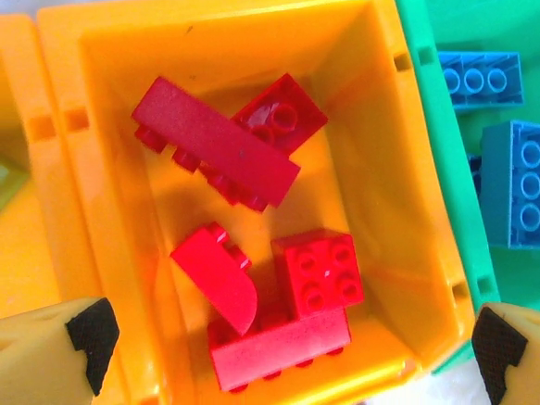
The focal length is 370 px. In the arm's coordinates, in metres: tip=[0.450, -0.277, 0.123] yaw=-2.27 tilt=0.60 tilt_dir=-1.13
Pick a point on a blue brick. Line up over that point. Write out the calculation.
Blue brick: pixel (520, 149)
Spot straight below the gripper: (249, 275)
Offset right in the image: about 0.134 m
Offset up in the image: about 0.061 m
Image right, in the arm's axes = (cos(yaw), sin(yaw)) = (cos(-2.27), sin(-2.27)) = (-0.644, -0.765)
Image up, in the arm's axes = (-sin(yaw), cos(yaw)) = (0.765, -0.644)
Move = offset right * image right + offset up * image up = 0.134 * (-0.644, -0.765) + 0.061 * (0.765, -0.644) = (-0.040, -0.142) m
Goal = tip + move = (0.450, -0.277) + (-0.040, -0.142) = (0.410, -0.419) m
Length of the move = sqrt((-0.040)^2 + (-0.142)^2) = 0.148 m
Lined up before moving (within 0.02 m)? 0.148 >= 0.02, so no
